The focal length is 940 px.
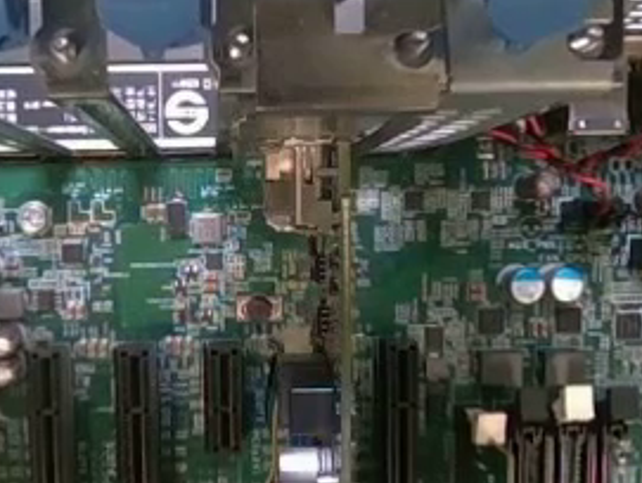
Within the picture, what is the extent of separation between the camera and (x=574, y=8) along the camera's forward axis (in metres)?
0.103

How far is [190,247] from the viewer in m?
0.219

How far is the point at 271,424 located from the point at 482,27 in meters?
0.131

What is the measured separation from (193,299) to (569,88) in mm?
123

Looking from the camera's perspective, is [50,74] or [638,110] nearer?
[50,74]

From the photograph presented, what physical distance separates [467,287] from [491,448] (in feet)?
0.126

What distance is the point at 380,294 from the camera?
0.734ft

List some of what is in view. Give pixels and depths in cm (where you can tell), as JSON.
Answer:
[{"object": "motherboard", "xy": [607, 278], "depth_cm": 23.0}, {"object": "gpu", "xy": [325, 443]}]

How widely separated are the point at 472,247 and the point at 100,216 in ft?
0.289

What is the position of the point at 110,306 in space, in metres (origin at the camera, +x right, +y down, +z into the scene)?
(-0.050, 0.015, 0.216)

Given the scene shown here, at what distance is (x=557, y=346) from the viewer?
229 mm

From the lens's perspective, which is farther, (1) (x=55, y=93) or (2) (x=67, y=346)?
(2) (x=67, y=346)

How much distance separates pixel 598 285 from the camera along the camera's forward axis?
23.0 cm

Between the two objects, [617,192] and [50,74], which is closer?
[50,74]

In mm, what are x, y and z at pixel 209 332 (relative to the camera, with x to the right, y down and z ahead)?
(-27, 22, 220)

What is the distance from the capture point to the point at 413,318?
0.225 metres

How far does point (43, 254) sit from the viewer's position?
0.215 metres

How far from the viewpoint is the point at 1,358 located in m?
0.207
